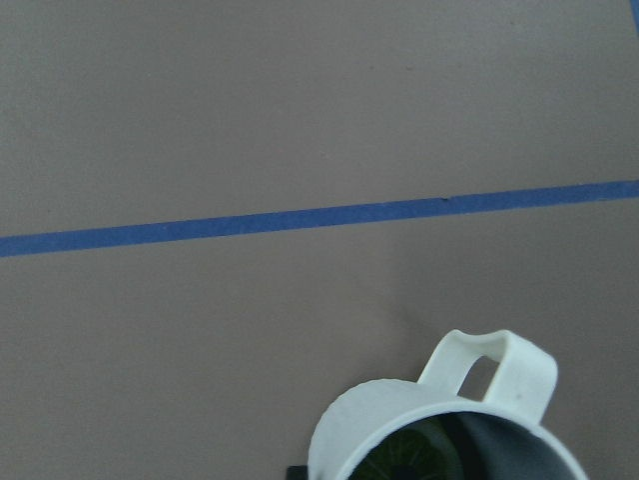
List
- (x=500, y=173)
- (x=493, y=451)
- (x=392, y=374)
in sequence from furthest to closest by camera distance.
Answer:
(x=500, y=173) > (x=392, y=374) > (x=493, y=451)

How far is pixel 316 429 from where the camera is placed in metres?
0.220

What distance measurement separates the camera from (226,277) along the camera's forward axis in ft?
0.767

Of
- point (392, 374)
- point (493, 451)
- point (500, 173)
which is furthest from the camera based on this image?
point (500, 173)

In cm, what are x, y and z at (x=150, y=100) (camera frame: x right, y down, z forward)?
(-9.1, -7.6, 24.9)

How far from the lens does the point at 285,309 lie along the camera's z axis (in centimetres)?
23.2

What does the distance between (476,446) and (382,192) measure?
0.420 feet

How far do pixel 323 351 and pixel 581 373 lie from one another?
0.426ft

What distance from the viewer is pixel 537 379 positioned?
0.581 ft

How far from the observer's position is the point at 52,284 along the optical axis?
0.753 feet

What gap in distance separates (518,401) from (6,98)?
28.6 centimetres

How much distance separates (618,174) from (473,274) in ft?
0.327

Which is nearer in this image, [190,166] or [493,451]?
[493,451]

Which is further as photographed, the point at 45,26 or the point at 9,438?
the point at 45,26

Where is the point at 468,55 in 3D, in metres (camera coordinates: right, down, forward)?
(0.084, -0.105, 0.261)

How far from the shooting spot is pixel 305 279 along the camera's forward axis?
23.5 centimetres

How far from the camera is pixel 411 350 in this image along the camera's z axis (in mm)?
231

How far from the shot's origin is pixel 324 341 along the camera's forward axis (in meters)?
0.230

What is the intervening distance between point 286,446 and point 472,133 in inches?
7.39

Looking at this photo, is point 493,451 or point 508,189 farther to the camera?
point 508,189

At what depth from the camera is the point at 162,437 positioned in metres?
0.219

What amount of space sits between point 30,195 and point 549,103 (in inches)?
11.09

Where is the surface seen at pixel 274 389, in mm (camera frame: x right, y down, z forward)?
(-22, 71, 225)
